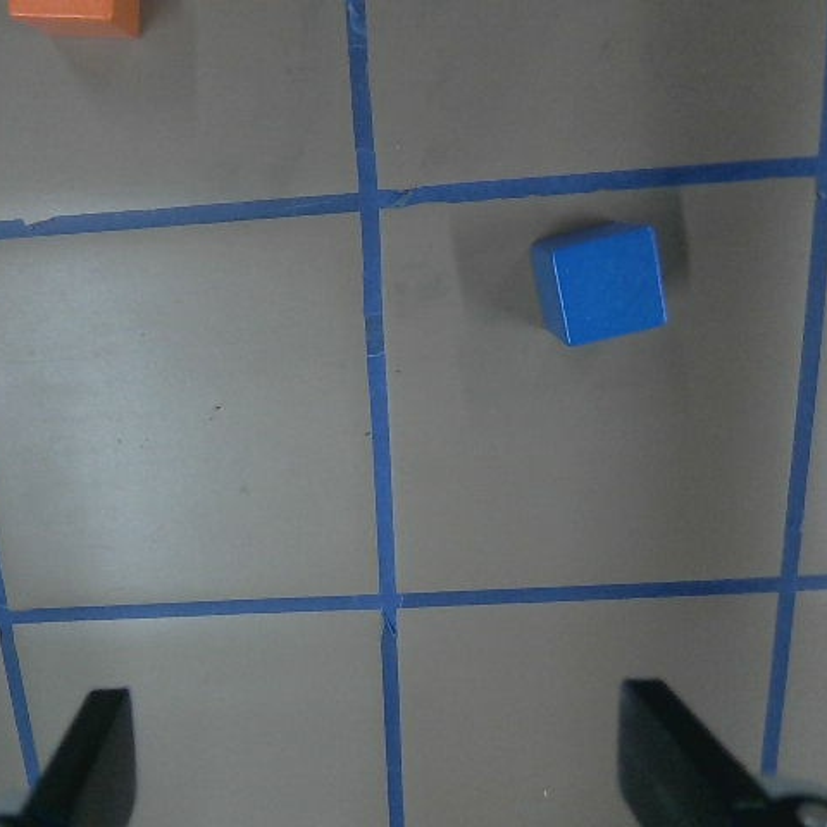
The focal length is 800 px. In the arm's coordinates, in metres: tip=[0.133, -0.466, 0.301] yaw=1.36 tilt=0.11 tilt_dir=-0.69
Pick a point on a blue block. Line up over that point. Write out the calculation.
Blue block: pixel (596, 276)
Going straight down, the gripper lands at: (364, 407)
Error right in the image ≈ 0.112 m
Error up in the image ≈ 0.074 m
Image right, in the arm's axes = (cos(yaw), sin(yaw)) = (cos(1.36), sin(1.36)) = (0.209, 0.978)
Image up, in the arm's axes = (-sin(yaw), cos(yaw)) = (-0.978, 0.209)
Move = error right · image right + error up · image up = 0.112 · (0.209, 0.978) + 0.074 · (-0.978, 0.209) = (-0.049, 0.125) m
Goal = tip + move = (0.133, -0.466) + (-0.049, 0.125) = (0.084, -0.341) m
Distance to move = √((-0.049)² + 0.125²) = 0.134 m
Lined up already (within 0.02 m)? 0.134 ≥ 0.02, so no
